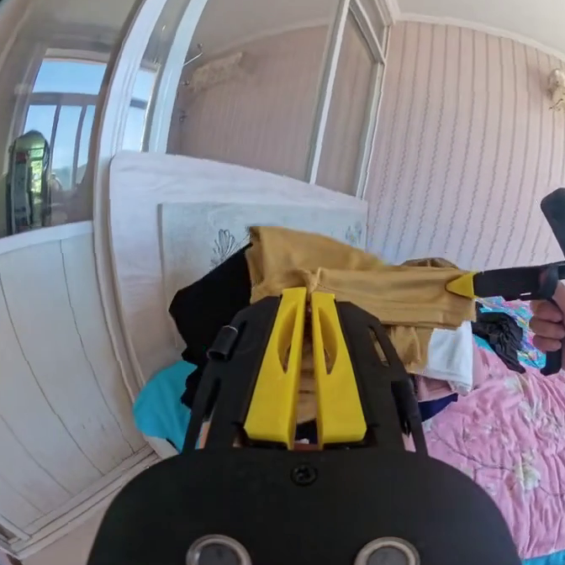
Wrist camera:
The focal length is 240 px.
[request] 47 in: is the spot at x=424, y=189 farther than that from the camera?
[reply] yes
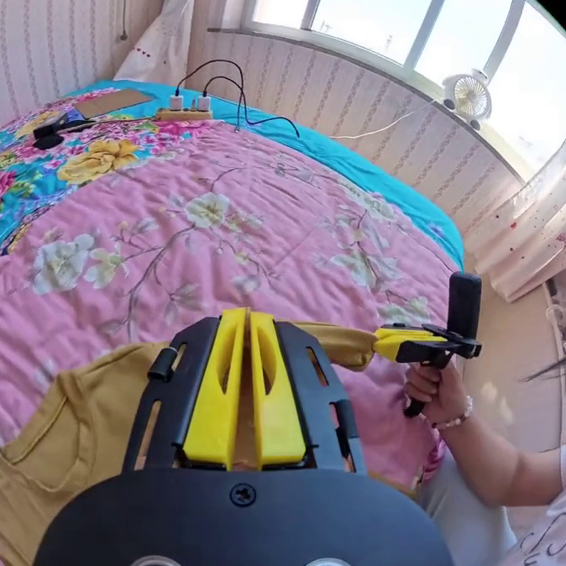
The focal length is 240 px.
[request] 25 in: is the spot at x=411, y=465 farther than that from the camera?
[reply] no
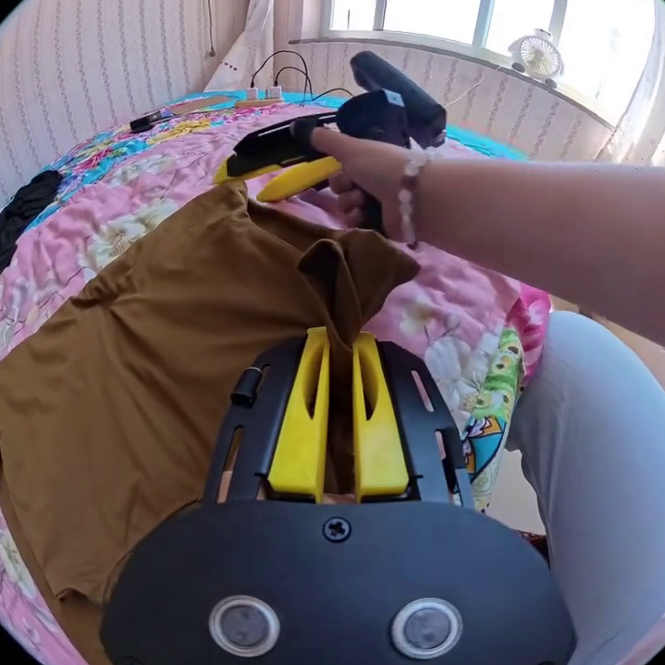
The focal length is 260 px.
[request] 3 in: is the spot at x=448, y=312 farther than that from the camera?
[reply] yes
